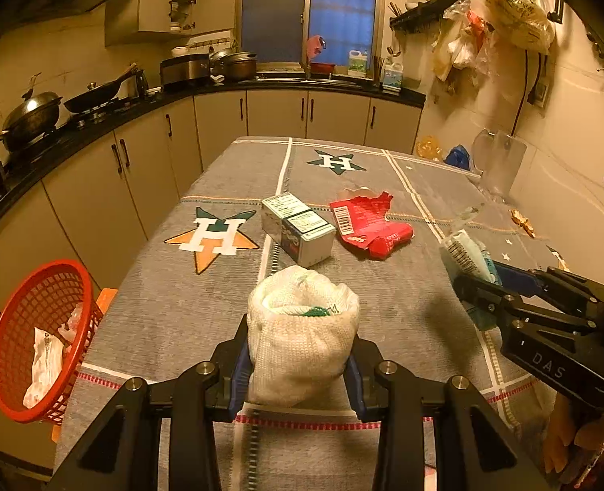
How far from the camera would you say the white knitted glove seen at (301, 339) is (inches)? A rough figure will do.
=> About 3 in.
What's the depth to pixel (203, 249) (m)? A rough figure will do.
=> About 0.23 m.
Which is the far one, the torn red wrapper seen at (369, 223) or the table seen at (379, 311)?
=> The torn red wrapper.
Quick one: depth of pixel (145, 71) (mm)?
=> About 1175 mm.
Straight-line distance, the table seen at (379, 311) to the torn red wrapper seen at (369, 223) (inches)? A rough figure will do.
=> About 4 in.
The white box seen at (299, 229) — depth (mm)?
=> About 215 mm.
